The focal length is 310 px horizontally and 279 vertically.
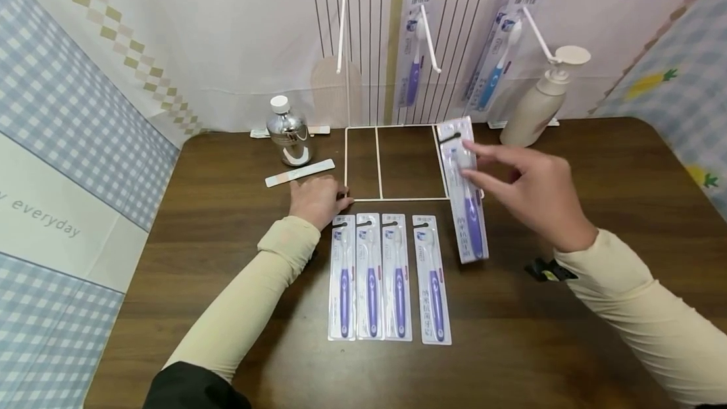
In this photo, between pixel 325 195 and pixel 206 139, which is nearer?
pixel 325 195

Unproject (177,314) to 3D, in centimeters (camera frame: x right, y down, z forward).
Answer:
(-29.7, 19.6, 49.0)

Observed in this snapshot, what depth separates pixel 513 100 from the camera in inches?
25.93

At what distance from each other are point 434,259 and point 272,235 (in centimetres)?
26.5

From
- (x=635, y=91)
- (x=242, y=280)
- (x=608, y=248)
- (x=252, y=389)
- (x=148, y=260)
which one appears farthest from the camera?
(x=635, y=91)

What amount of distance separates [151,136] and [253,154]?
198mm

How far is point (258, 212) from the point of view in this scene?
58.6 cm

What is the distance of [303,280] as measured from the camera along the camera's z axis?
521 mm

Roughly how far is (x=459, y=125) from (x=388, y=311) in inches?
12.22

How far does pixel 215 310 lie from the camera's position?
14.39 inches

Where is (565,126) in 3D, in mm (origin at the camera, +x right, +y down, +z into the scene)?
(421, -180, 681)

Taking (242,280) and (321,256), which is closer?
(242,280)

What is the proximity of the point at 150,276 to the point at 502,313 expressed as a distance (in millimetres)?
567

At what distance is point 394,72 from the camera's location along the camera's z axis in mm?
573

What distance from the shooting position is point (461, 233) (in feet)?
1.507

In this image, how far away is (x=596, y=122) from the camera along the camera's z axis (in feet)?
2.269

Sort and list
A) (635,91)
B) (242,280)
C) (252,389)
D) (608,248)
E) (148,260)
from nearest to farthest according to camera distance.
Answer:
1. (608,248)
2. (242,280)
3. (252,389)
4. (148,260)
5. (635,91)

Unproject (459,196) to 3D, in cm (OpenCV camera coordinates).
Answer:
(12.8, -1.3, 43.0)

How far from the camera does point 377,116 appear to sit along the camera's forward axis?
2.215 ft

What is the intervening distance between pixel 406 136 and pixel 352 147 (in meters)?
0.123

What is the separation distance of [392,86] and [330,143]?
0.180m

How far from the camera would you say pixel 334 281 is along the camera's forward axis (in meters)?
0.512

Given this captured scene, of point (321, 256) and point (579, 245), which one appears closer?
point (579, 245)
